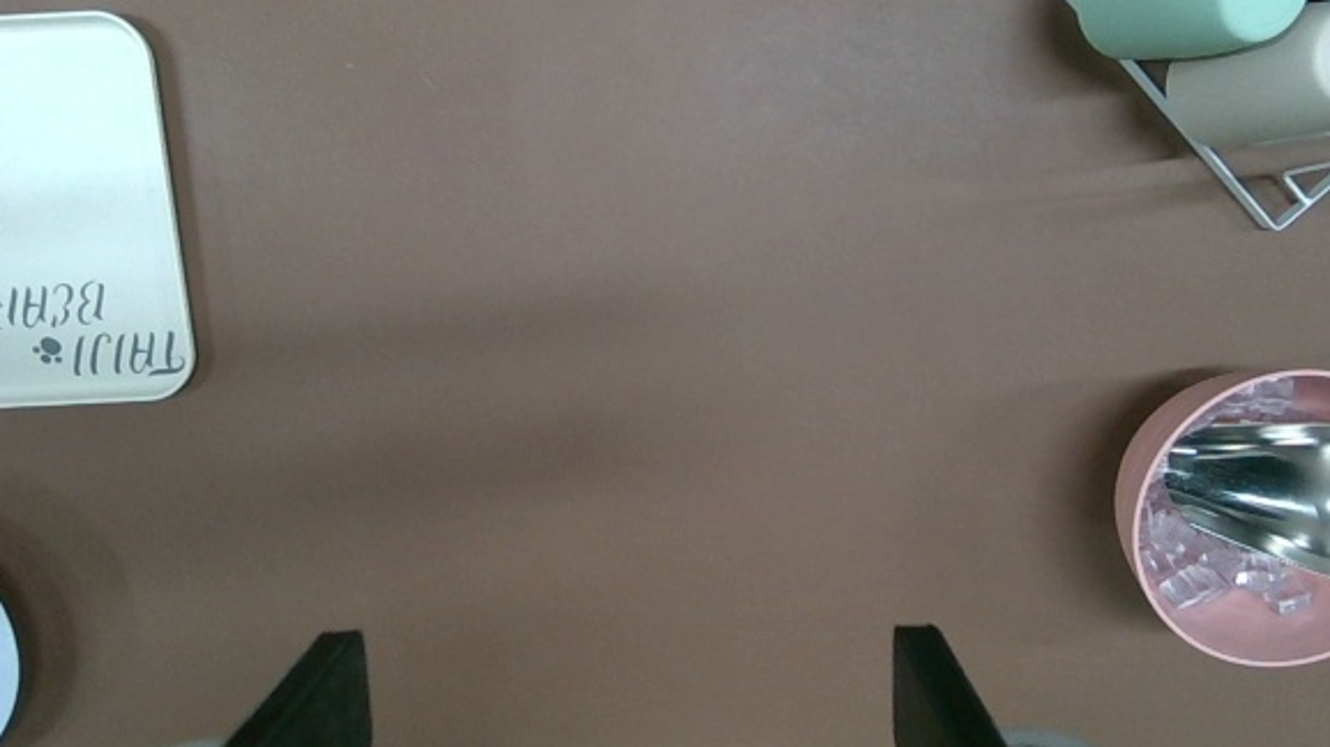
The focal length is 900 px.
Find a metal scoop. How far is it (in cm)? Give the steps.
Position in the image: (1319, 496)
Edge pixels: (1293, 425), (1293, 561)
Size in the image = 561 - 425 = 136 px
Actual size ≈ 9.0 cm
Depth = focal length · actual size / size in the image = 900 · 9.0 / 136 = 59.6 cm
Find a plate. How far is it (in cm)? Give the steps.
Position in the image: (70, 307)
Edge pixels: (55, 15), (72, 402)
Size in the image = √((72 - 55)² + (402 - 15)²) = 387 px
Actual size ≈ 26.9 cm
Depth = focal length · actual size / size in the image = 900 · 26.9 / 387 = 62.6 cm
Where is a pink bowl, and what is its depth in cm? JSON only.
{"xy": [1236, 625], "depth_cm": 61.1}
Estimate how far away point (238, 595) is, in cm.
66.4
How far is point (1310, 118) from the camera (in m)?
0.478
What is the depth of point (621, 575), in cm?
66.1
